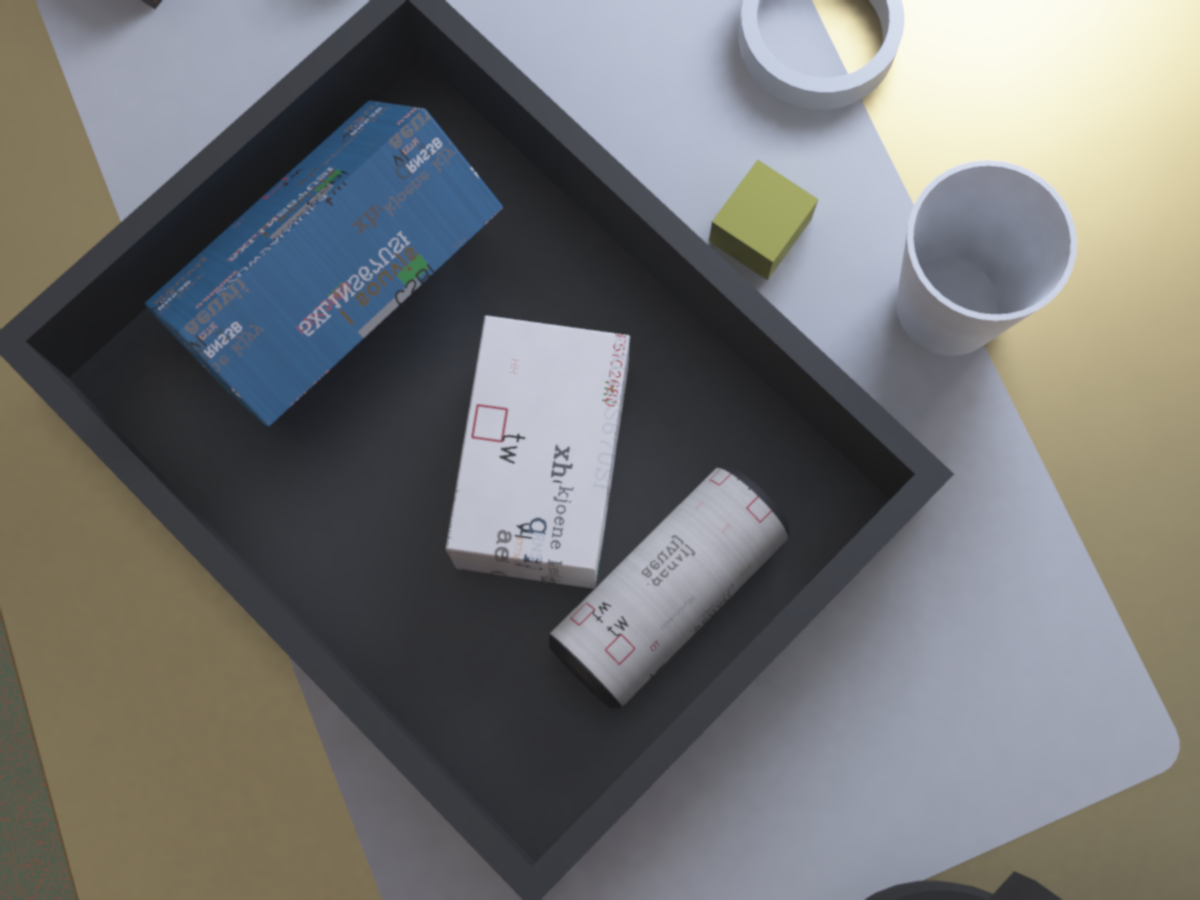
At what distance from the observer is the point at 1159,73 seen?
0.981 m

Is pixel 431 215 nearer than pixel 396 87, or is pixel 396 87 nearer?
pixel 431 215

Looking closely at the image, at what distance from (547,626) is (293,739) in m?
0.148

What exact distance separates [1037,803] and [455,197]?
0.440m

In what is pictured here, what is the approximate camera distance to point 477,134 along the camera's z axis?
3.182ft

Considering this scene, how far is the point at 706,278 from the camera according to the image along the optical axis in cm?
87.4

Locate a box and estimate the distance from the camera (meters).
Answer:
(539, 452), 0.862 meters

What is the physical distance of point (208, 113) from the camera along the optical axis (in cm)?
97.6

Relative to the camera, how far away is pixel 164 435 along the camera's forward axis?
930 mm

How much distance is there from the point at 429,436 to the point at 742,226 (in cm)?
20.8

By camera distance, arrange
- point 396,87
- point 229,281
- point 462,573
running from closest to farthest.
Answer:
point 229,281, point 462,573, point 396,87

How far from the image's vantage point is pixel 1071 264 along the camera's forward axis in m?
0.842

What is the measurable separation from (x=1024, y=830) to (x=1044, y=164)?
375 millimetres

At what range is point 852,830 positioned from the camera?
2.903 ft

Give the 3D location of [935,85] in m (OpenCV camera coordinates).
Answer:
(0.195, -0.212, 0.980)

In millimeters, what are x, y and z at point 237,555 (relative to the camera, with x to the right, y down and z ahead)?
(-193, 56, 896)

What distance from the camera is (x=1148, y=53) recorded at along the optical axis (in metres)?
0.984

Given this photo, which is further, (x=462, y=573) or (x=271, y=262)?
(x=462, y=573)
